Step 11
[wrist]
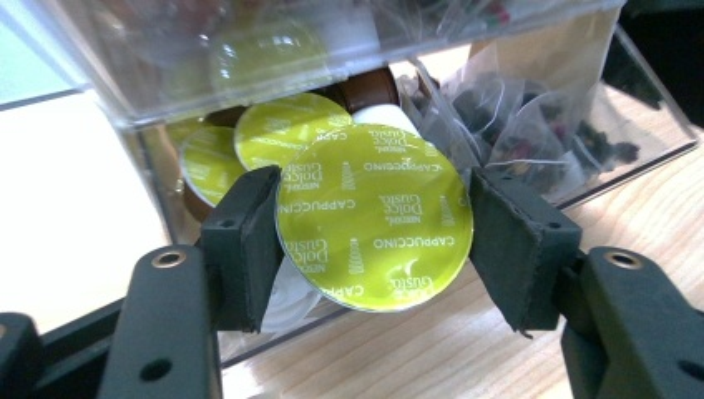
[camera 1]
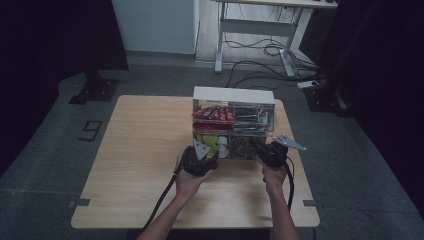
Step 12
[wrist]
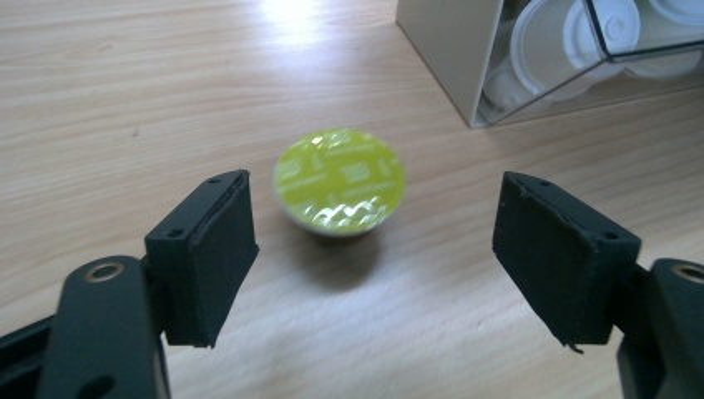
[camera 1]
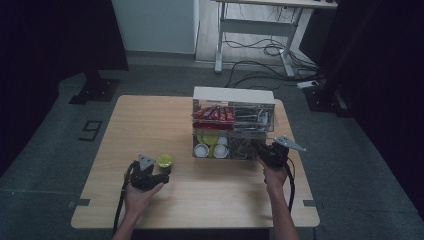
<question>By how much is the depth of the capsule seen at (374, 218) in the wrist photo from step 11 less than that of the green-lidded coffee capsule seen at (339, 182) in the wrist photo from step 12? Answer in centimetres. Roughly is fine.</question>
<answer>5 centimetres.</answer>
